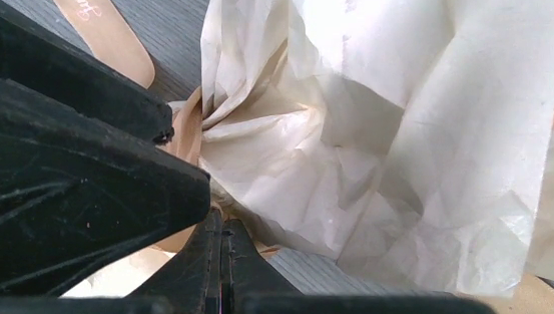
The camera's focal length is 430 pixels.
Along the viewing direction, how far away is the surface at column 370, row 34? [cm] 10 cm
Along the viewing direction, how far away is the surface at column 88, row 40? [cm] 22 cm
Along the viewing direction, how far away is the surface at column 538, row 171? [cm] 8 cm
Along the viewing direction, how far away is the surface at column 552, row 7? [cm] 8 cm
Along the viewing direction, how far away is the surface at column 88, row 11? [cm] 22 cm
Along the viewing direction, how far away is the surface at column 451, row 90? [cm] 9 cm
